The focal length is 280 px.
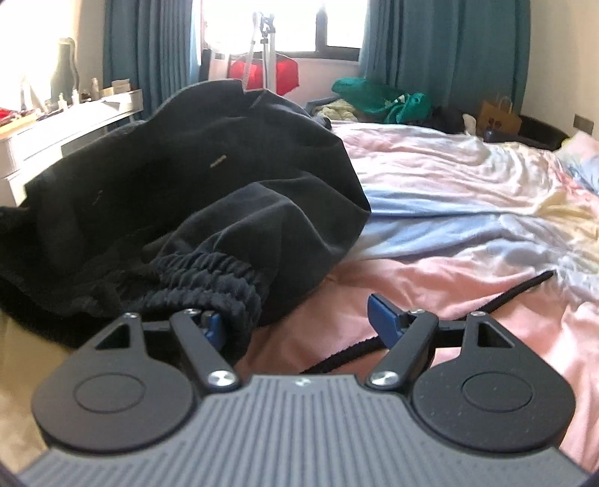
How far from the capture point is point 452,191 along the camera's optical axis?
0.43m

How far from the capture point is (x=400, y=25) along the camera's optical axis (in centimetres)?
143.2

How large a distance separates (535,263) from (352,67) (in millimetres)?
1890

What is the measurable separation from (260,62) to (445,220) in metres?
1.40

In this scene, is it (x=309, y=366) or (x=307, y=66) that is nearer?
(x=309, y=366)

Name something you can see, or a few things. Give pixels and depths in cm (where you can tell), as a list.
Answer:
- brown paper bag (500, 115): 143.0 cm
- green bag (389, 100)
- ribbed waistband (210, 279)
- black drawstring (517, 290): 22.5 cm
- duvet (468, 209): 36.8 cm
- black garment (195, 175)

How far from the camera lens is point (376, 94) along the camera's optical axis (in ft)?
5.20

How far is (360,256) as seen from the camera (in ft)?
0.90

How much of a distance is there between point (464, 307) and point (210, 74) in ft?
4.24

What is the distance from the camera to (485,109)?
4.864 feet

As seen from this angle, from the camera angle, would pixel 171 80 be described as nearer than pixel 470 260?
No

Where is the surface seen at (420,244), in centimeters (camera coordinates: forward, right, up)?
(29.5, 12.7, -0.9)

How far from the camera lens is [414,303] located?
222 mm

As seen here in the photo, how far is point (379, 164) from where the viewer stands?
20.49 inches

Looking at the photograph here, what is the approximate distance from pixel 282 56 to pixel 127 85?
1.30 meters

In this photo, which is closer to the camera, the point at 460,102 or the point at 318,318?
the point at 318,318

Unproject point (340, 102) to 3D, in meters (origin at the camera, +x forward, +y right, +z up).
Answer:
(1.591, 0.214, 0.830)

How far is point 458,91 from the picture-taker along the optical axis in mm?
1633
